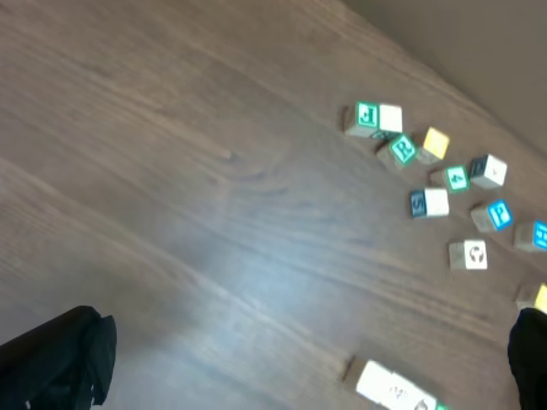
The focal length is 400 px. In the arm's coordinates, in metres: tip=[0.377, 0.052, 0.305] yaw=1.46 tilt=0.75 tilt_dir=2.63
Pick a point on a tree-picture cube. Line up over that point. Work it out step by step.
Tree-picture cube: at (466, 251)
Spot straight below the gripper: (186, 291)
Offset right in the picture ≈ 0.312 m
Offset up in the picture ≈ 0.046 m
Picture right, in the arm's axes = (cos(yaw), sin(yaw)) = (cos(1.46), sin(1.46)) = (0.111, 0.994)
Picture up, in the arm's axes = (-sin(yaw), cos(yaw)) = (-0.994, 0.111)
Move = offset right * picture right + offset up * picture up = 0.312 * (0.111, 0.994) + 0.046 * (-0.994, 0.111) = (-0.011, 0.315) m
Target = tip + move = (0.377, 0.052) + (-0.011, 0.315) = (0.366, 0.367) m
Distance to move = sqrt((-0.011)^2 + 0.315^2) = 0.315 m
Already lined up (within 0.02 m)? 0.315 >= 0.02, so no
